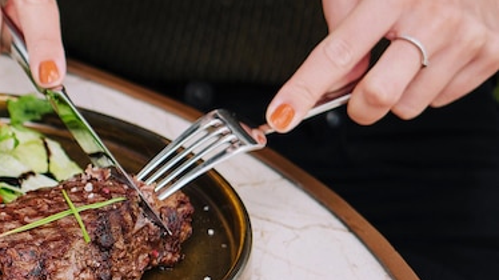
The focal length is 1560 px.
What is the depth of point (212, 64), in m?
1.00
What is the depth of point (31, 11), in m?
0.78
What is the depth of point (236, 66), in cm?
99.1
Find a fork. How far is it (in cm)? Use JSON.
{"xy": [216, 146], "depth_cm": 75.3}
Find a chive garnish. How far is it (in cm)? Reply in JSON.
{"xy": [66, 214], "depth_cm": 71.4}
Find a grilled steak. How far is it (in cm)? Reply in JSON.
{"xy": [67, 254], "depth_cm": 69.6}
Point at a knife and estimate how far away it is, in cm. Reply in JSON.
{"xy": [78, 123], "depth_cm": 78.5}
